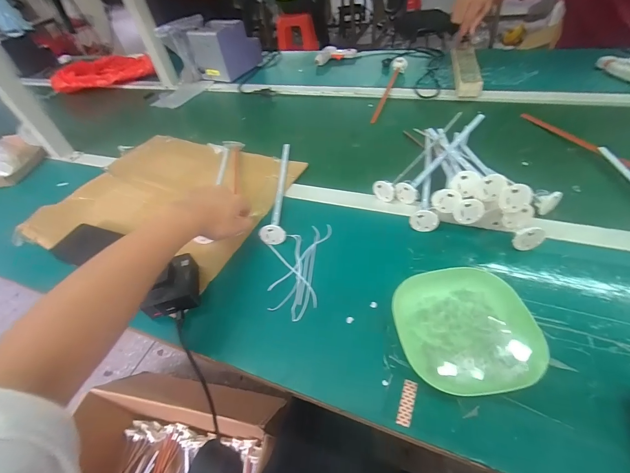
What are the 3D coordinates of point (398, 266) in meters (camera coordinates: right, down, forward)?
(0.118, 0.043, 0.435)

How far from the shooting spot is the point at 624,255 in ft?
1.295

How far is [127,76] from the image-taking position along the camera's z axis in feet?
3.633

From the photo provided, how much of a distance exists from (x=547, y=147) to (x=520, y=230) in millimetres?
288

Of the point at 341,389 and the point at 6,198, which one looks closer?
the point at 341,389

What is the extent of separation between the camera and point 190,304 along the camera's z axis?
16.89 inches

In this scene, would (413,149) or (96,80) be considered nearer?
(413,149)

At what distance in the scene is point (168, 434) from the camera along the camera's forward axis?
94.5cm

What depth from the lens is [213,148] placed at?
2.318ft

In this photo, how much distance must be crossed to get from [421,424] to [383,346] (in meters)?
0.084

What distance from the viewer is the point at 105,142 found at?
0.889 meters

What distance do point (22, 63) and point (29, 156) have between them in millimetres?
1016

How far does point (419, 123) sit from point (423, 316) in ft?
1.646

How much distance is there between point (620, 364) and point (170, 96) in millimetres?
1220

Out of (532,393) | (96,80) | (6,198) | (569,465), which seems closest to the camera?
(569,465)

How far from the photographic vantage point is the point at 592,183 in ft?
1.641

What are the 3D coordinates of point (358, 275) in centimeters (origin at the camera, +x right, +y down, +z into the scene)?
(6.2, 5.5, 43.4)

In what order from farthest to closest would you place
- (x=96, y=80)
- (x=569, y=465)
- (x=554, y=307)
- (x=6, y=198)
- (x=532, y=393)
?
(x=96, y=80)
(x=6, y=198)
(x=554, y=307)
(x=532, y=393)
(x=569, y=465)

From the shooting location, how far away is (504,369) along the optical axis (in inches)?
12.57

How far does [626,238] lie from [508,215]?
0.152 m

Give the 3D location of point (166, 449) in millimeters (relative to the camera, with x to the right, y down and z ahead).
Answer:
(-458, 655, 942)

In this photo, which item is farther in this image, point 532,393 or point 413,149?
point 413,149

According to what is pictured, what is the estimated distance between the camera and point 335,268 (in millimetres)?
444
